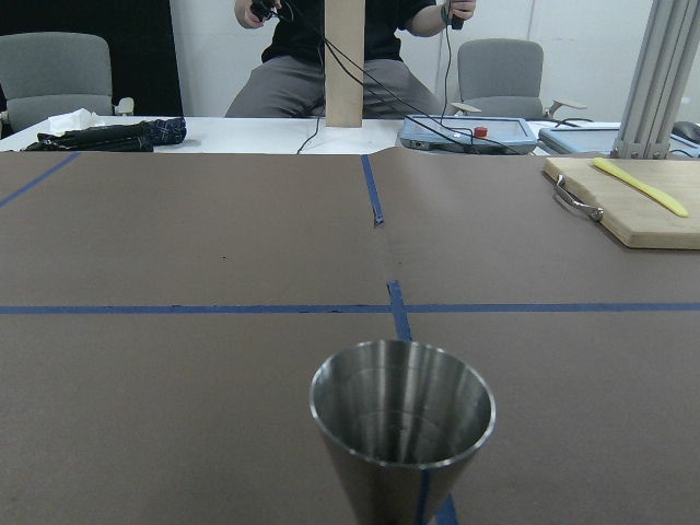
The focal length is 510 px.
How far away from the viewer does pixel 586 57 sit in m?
2.52

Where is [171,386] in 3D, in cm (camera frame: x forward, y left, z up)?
(30.5, 10.8, -7.3)

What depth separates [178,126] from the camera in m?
1.12

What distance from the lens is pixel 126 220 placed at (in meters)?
0.52

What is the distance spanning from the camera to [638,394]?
12.03 inches

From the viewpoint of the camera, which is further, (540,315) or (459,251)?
(459,251)

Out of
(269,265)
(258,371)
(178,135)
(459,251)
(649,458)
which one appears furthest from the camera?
(178,135)

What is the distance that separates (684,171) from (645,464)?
513 mm

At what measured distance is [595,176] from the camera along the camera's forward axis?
60.6 centimetres

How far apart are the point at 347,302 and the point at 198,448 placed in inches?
6.38

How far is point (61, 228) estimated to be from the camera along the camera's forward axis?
1.634 feet

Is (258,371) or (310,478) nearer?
(310,478)

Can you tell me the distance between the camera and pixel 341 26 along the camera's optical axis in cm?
120.3

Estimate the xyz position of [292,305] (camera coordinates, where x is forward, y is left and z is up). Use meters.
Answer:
(0.384, 0.044, -0.030)

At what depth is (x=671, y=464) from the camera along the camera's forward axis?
0.26m

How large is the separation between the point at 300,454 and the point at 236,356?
92mm

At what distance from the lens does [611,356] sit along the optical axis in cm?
33.8

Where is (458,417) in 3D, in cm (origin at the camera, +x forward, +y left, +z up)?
(14.7, -3.1, -4.4)

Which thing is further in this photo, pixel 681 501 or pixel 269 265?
pixel 269 265

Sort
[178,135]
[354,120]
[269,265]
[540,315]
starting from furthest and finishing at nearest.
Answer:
[354,120], [178,135], [269,265], [540,315]

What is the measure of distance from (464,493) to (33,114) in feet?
8.04

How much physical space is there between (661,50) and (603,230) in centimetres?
31.1

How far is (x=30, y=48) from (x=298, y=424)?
2.40 m
